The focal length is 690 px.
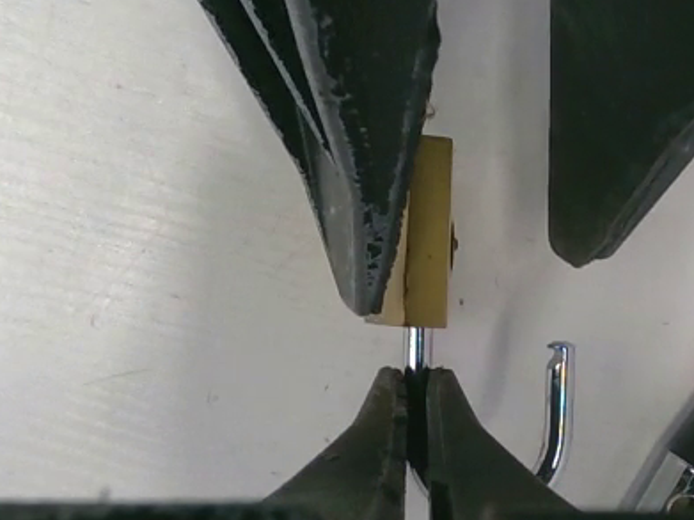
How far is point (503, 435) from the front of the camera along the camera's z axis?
199mm

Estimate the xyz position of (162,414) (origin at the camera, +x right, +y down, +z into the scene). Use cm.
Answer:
(-4.8, 4.1, 18.6)

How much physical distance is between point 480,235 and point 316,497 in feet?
0.409

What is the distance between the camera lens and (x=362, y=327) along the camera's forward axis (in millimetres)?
190

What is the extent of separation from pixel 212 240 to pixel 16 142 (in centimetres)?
5.0

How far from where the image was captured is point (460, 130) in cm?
18.8

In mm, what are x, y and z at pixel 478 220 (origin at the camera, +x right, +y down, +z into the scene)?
(37, -11, 191)

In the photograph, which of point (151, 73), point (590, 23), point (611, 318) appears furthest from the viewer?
point (611, 318)

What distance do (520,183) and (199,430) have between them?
0.111 meters

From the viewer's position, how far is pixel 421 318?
139mm

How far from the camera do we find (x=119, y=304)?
0.182 meters

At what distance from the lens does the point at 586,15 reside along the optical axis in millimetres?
133

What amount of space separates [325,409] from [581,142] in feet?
0.325

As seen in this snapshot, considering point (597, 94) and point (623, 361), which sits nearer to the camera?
point (597, 94)

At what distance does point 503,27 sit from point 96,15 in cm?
10.2

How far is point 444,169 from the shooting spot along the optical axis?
0.461 ft

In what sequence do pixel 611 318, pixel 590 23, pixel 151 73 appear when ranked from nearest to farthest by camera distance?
pixel 590 23 < pixel 151 73 < pixel 611 318

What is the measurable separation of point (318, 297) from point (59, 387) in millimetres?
69

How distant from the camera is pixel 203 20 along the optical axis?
6.98 inches

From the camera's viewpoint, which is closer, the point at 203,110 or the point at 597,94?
the point at 597,94

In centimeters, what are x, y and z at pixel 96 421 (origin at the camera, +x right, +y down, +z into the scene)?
(-6.4, 4.2, 18.4)

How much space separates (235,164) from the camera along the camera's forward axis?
0.182 m
